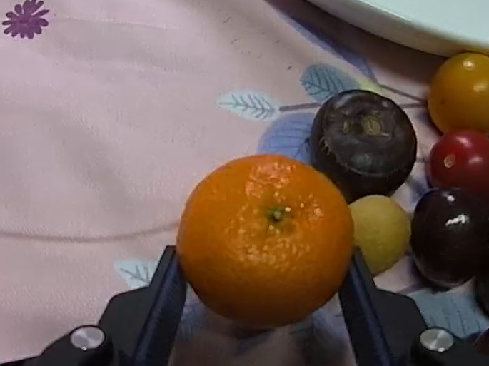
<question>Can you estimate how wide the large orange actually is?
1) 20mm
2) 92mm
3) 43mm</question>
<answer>3</answer>
